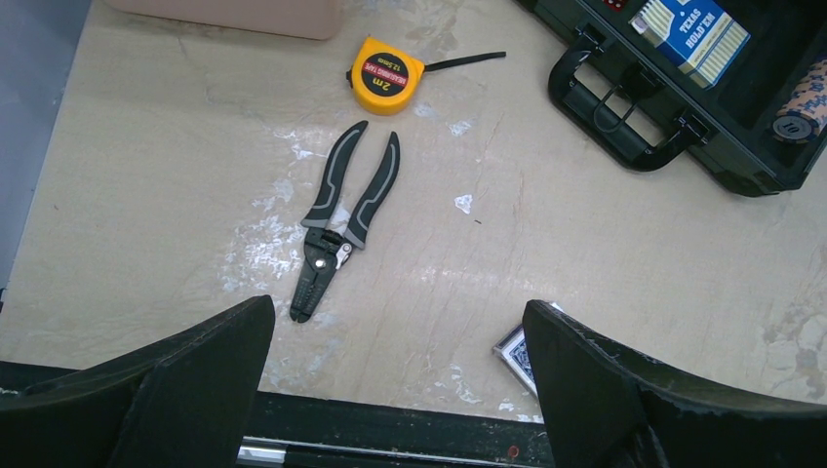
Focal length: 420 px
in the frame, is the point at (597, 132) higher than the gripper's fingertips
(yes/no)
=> yes
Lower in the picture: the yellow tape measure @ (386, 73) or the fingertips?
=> the fingertips
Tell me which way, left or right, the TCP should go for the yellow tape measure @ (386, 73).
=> left
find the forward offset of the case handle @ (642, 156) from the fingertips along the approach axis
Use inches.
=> 9.1
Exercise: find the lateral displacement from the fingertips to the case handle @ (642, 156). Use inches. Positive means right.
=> 8.4
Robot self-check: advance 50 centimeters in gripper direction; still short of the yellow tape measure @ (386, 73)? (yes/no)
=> no
